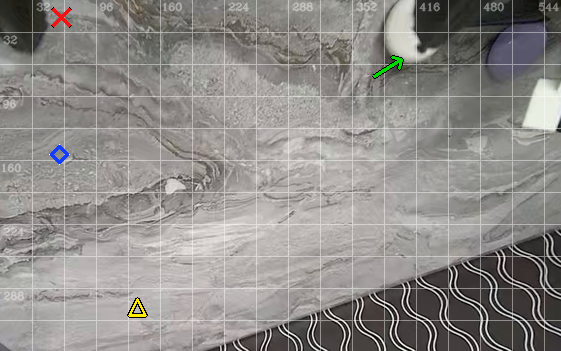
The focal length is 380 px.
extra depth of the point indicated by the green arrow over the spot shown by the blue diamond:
0.061m.
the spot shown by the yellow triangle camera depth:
0.477m.
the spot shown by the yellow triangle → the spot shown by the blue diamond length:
0.234m.
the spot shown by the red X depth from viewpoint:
0.284m.
